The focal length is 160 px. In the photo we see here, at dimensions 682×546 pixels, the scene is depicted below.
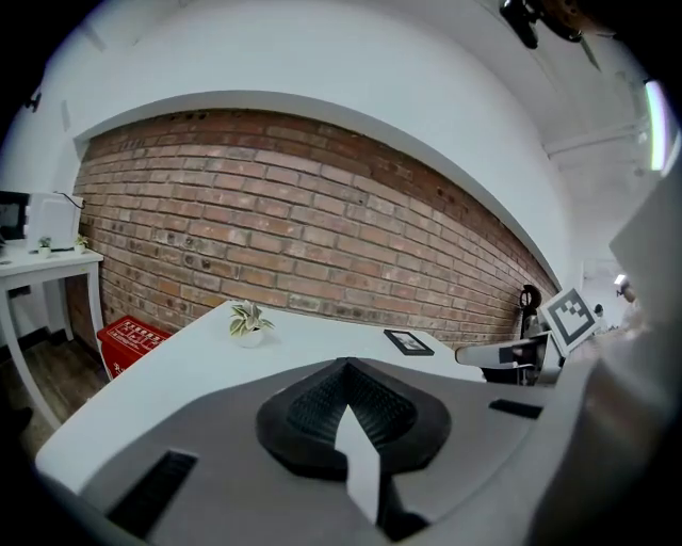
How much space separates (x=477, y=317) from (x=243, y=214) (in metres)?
1.218

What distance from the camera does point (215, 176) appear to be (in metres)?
0.422

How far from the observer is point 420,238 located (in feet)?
1.976

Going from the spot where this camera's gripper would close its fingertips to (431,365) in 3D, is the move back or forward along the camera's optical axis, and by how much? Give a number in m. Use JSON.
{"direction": "forward", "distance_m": 0.258}

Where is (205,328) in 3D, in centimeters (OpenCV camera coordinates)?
(-30.4, 12.1, 28.3)

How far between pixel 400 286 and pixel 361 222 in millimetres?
285

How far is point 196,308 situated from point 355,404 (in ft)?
2.126

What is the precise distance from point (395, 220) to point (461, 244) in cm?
38.1

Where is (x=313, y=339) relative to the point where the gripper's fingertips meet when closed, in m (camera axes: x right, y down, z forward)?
(-0.081, 0.115, 0.285)

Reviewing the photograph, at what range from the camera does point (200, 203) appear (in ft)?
1.387

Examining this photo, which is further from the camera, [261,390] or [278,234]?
[278,234]

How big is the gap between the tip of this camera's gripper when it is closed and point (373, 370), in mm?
26

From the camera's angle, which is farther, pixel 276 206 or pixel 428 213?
pixel 428 213

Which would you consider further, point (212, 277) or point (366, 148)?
point (366, 148)

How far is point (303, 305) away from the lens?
53.8cm

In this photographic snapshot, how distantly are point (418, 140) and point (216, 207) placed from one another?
2.336 feet

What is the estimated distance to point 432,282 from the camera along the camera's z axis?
638 mm

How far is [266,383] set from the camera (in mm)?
70

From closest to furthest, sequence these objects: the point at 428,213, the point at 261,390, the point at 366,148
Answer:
the point at 261,390
the point at 366,148
the point at 428,213

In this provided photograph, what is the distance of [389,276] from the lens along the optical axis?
592mm

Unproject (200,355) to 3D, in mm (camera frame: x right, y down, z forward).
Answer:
(-247, 142, 209)

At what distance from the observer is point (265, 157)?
452 millimetres

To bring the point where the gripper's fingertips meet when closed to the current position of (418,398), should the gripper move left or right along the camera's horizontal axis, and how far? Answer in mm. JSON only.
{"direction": "right", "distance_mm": 24}

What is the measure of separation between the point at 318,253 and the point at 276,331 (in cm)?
27.5

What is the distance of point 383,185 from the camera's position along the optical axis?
0.546 meters

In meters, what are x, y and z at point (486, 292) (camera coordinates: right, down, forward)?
(0.827, 0.104, 0.738)

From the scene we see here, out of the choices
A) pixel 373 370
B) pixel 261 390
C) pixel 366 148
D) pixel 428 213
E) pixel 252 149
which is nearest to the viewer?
pixel 261 390
